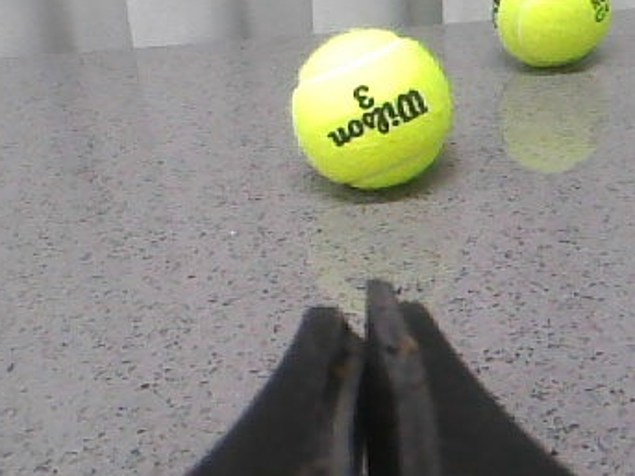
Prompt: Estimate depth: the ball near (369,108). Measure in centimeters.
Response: It's about 36.8 cm away.

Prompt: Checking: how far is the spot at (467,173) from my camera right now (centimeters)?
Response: Close to 40.7 cm.

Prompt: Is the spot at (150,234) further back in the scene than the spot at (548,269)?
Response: Yep.

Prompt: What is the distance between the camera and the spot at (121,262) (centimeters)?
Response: I'd say 37.0 cm.

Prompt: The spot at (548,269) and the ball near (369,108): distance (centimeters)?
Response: Roughly 10.0 cm in a straight line.

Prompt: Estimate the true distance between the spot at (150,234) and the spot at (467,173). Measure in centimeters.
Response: About 14.2 cm apart.

